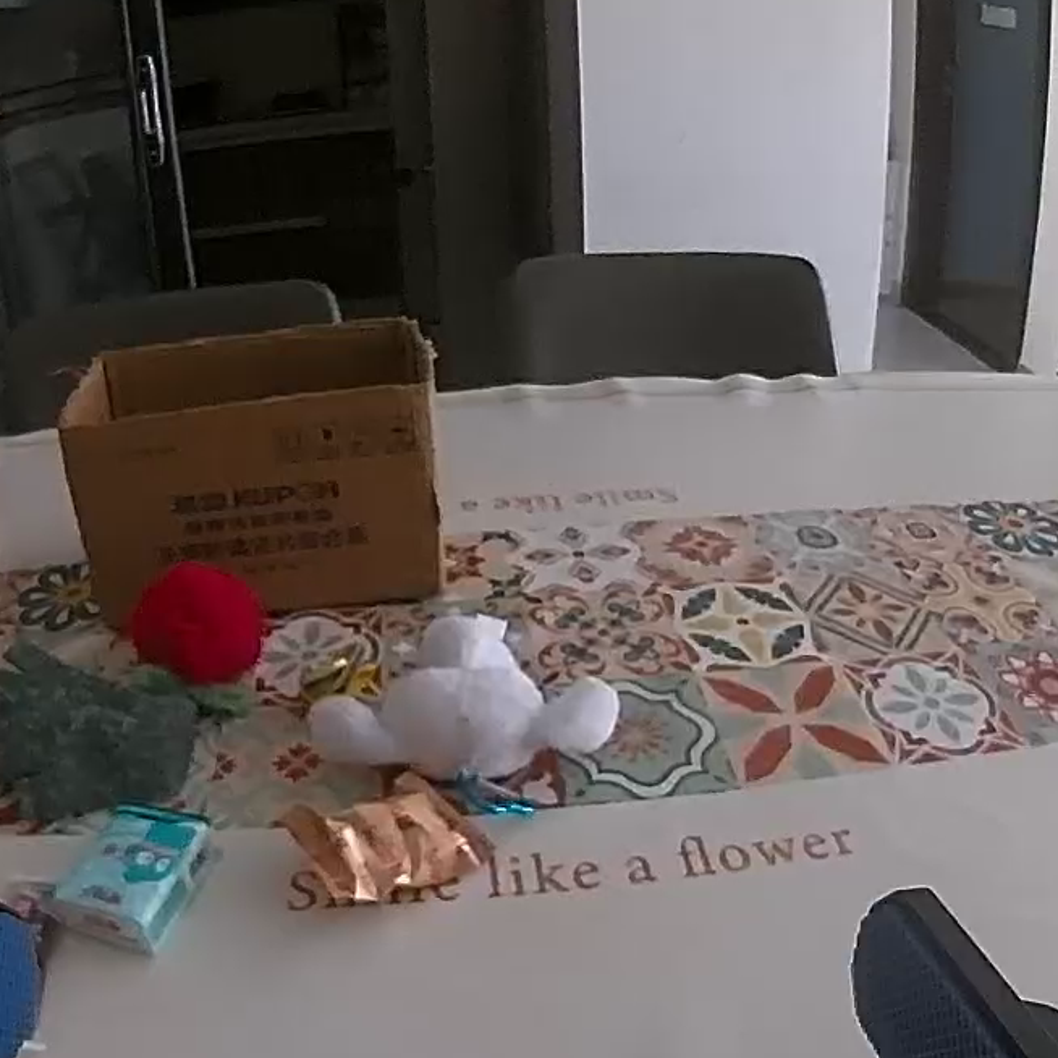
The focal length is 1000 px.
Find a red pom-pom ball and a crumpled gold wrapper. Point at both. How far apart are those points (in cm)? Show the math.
Red pom-pom ball: at (198, 618), depth ≈ 55.1 cm
Crumpled gold wrapper: at (389, 845), depth ≈ 44.4 cm
Difference across the image ≈ 15.3 cm
Depth difference = 55.1 - 44.4 = 10.7 cm
Distance = √(difference across the image² + depth difference²) = √(15.3² + 10.7²) = 18.7 cm
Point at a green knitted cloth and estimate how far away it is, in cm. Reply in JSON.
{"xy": [89, 740], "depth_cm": 51.2}
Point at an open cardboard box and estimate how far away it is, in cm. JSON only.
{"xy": [259, 481], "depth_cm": 59.7}
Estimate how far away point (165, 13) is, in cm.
160.8
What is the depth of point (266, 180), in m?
1.846
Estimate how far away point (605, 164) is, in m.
1.608
